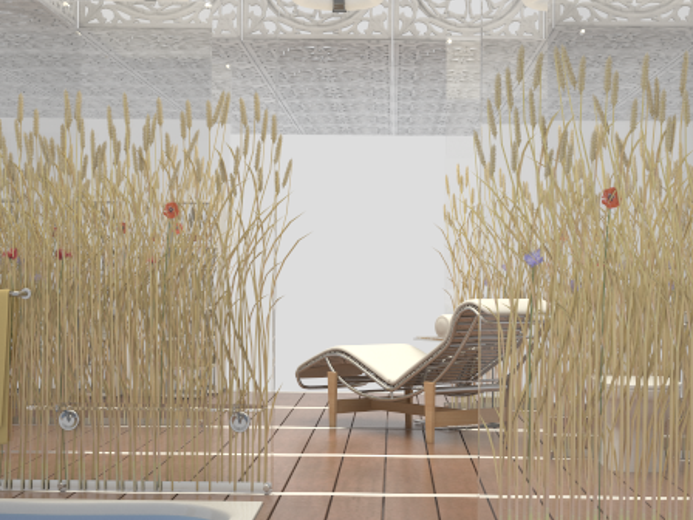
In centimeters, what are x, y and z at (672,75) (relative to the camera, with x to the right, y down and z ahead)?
(110, -62, 460)

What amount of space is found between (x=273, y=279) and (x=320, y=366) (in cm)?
296

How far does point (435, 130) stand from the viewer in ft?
58.1

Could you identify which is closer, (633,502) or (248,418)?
(633,502)

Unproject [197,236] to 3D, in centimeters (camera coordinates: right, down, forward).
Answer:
(-64, -10, 590)

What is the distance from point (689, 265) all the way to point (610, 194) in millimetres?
355

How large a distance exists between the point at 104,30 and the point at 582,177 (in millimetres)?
2378

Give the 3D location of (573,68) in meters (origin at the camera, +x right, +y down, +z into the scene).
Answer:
(0.77, -0.65, 4.61)

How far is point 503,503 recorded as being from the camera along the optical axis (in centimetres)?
460

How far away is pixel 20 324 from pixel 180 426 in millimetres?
813

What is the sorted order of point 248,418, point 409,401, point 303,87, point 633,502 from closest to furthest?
point 633,502 → point 248,418 → point 409,401 → point 303,87

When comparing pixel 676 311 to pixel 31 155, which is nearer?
pixel 676 311

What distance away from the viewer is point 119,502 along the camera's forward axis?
565 cm

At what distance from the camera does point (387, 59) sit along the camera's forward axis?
1187cm

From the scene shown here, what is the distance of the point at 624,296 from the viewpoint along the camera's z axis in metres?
4.59

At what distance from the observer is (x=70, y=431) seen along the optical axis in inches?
233

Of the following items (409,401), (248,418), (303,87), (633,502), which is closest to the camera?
(633,502)

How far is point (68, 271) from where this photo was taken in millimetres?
5916

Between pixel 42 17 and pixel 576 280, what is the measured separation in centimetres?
272

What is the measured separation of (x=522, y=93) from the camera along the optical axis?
15.1 feet

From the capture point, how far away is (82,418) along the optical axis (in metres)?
5.91

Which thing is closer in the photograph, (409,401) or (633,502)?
(633,502)

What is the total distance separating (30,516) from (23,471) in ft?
1.22
